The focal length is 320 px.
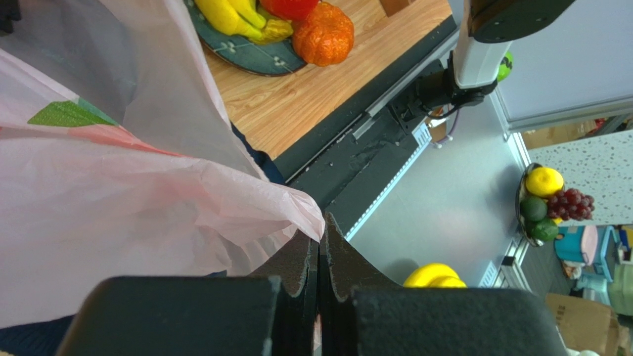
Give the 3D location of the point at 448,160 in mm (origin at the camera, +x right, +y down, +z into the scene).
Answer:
(262, -42, 658)

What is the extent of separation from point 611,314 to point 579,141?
5.507 ft

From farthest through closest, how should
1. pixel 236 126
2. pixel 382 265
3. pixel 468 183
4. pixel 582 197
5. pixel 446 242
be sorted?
pixel 582 197 → pixel 468 183 → pixel 446 242 → pixel 382 265 → pixel 236 126

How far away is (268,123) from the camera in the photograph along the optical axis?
420 millimetres

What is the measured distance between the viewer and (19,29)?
24.3cm

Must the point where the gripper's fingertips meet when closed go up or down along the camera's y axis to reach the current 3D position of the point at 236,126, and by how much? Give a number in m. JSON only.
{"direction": "up", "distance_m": 0.085}

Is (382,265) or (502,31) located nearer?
(502,31)

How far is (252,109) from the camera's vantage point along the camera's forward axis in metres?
0.408

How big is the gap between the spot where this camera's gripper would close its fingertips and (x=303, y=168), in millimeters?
306

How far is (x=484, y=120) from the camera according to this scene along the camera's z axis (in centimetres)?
76.4

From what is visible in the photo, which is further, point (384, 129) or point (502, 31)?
point (384, 129)

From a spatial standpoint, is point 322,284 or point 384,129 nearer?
point 322,284

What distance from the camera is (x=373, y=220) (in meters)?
0.518

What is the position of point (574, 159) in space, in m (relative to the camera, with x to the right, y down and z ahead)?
(1.621, -0.134, 2.030)

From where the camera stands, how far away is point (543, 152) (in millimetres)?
2109

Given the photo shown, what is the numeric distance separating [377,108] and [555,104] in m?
0.513

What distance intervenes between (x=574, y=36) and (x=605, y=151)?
5.603 ft

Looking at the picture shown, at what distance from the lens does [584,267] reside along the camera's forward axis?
329.1 cm

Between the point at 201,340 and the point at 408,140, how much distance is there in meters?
0.585

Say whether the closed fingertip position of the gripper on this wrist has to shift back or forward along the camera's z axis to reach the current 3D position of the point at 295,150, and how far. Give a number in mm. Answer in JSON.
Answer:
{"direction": "forward", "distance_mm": 301}

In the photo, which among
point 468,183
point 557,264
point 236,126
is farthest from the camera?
point 557,264

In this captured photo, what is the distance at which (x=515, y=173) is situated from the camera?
33.24 inches

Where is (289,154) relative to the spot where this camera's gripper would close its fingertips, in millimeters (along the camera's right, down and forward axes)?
(-42, -56, 293)

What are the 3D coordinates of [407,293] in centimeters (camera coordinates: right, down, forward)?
(0.9, 1.2, 3.4)

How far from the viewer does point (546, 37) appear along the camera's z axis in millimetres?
688

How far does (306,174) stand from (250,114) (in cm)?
11.1

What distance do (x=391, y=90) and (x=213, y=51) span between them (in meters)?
0.327
